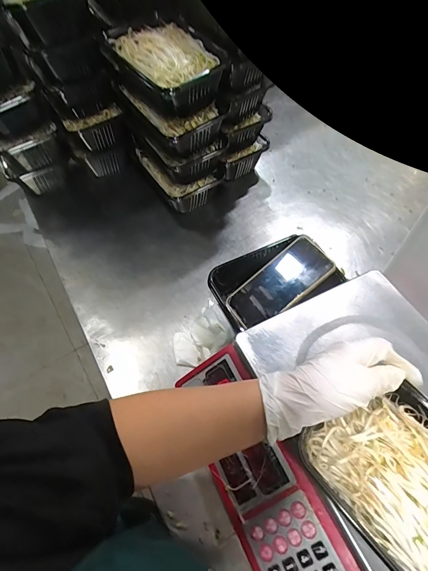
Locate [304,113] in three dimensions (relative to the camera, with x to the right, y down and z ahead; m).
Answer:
(0.220, -0.417, 0.844)

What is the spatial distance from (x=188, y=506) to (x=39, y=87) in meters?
0.651

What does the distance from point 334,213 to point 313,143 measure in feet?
0.695

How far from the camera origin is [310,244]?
20.64 inches

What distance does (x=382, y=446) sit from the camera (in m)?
0.282

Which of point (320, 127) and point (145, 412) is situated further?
point (320, 127)

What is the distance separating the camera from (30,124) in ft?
1.904

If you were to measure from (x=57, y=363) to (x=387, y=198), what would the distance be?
1.255m

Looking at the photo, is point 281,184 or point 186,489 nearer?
point 186,489

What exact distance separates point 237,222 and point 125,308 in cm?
25.9

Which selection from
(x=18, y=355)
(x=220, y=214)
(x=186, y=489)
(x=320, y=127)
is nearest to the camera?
(x=186, y=489)

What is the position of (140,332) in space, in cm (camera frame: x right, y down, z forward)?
(-11.4, 7.3, 53.5)

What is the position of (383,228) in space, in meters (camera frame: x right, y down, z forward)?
(0.311, -0.105, 0.636)

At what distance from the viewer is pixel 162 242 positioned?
627 mm

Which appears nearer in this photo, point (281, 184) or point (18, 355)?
point (281, 184)

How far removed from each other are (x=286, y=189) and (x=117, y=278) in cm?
37.4

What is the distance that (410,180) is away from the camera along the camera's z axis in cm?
69.4

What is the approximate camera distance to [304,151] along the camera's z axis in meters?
0.759

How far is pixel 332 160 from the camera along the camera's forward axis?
29.33 inches

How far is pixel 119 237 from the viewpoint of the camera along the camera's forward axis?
64.2 centimetres

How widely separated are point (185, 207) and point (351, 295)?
344 mm

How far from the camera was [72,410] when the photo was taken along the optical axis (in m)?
0.308

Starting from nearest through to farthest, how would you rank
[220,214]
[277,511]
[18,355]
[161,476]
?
1. [161,476]
2. [277,511]
3. [220,214]
4. [18,355]
